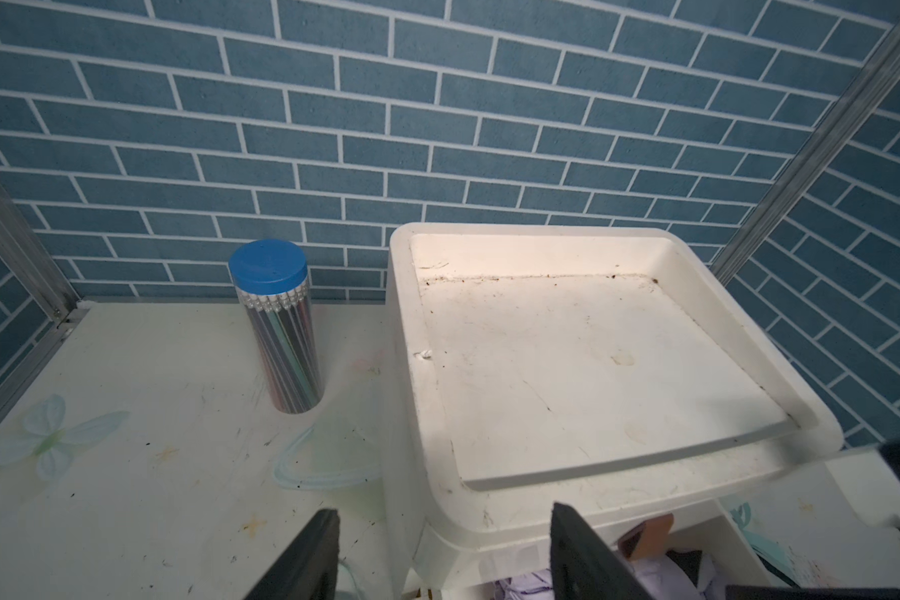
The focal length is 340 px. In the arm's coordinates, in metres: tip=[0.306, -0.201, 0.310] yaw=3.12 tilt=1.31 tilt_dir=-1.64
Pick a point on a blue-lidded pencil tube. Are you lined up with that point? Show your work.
Blue-lidded pencil tube: at (267, 264)
Where the gripper would land if lowered vertically: below the picture
Gap right in the picture ≈ -0.148 m
Gap up in the picture ≈ 0.231 m
Picture right, in the arm's axes = (cos(yaw), sin(yaw)) = (cos(3.12), sin(3.12)) = (-1.000, 0.022)
Picture up, in the arm's axes = (-sin(yaw), cos(yaw)) = (-0.022, -1.000)
Move = gap right × picture right + gap up × picture up = -0.148 × (-1.000, 0.022) + 0.231 × (-0.022, -1.000) = (0.143, -0.234) m
New position = tip + move = (0.306, -0.201) + (0.143, -0.234) = (0.449, -0.435) m
Distance to move = √(0.143² + (-0.234)²) = 0.274 m
Lined up (within 0.02 m)? 0.274 ≥ 0.02, so no
